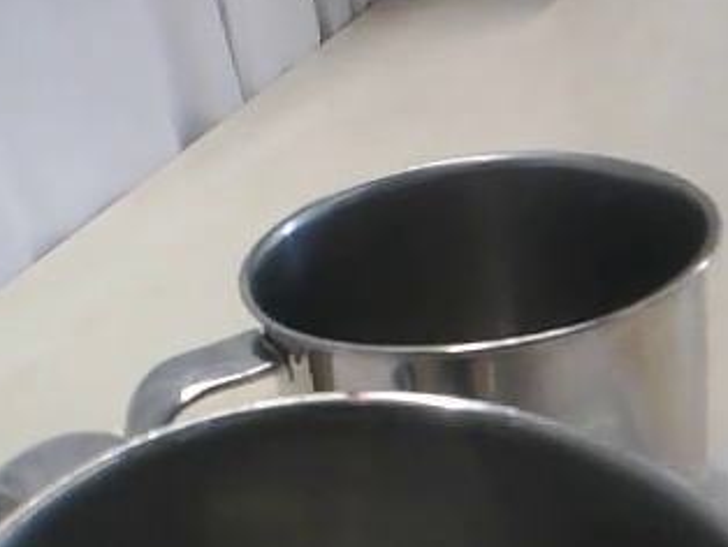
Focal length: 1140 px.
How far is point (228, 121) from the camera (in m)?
0.584
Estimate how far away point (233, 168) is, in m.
0.520
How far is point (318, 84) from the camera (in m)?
0.619
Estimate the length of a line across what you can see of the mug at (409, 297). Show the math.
Real size ≈ 7.9 cm
Opposite edges: (242, 285), (702, 319)
Size in the image = √((702 - 242)² + (319 - 285)²) = 461 px
